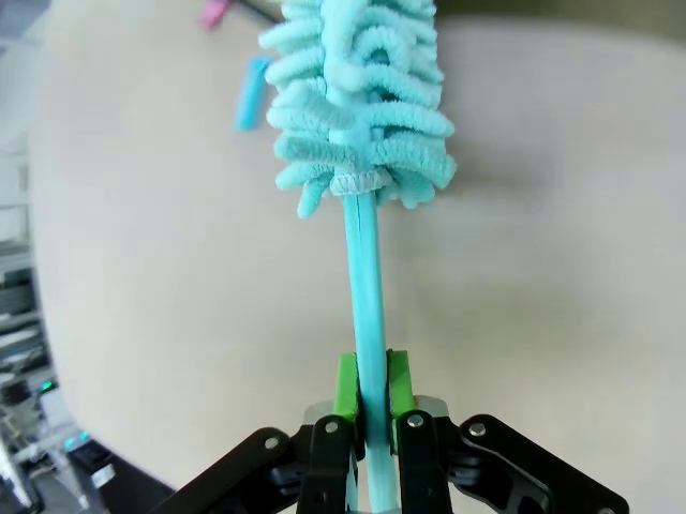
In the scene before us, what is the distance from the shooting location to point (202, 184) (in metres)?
0.252

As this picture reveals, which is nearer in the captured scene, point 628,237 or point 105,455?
point 628,237

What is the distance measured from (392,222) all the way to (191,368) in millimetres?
201

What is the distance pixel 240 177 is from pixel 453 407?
0.193m

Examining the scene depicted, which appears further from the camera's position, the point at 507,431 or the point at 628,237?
the point at 628,237

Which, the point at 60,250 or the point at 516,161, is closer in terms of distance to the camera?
the point at 516,161

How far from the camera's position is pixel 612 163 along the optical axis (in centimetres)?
16.0

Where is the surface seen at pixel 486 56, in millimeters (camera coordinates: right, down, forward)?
(73, -109, 175)

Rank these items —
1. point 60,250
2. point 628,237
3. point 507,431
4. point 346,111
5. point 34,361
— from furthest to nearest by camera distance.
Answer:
point 34,361 → point 60,250 → point 628,237 → point 346,111 → point 507,431

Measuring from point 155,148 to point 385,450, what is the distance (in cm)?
26.0

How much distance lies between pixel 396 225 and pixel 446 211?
1.11 inches

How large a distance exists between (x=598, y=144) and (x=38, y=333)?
6.786ft

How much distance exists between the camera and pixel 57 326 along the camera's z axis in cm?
37.9

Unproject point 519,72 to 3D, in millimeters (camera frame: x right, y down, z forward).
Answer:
(89, -99, 170)

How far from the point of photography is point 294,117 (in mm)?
125

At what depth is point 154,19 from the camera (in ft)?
0.815

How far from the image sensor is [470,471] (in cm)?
9.2

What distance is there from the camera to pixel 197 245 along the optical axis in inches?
10.34

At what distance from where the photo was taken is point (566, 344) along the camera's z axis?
184mm

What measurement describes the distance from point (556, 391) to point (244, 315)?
20.2cm

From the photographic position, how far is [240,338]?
263mm

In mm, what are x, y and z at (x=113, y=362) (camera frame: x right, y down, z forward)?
(-236, 100, 337)

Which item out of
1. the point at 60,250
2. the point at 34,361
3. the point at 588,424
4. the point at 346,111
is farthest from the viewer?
the point at 34,361
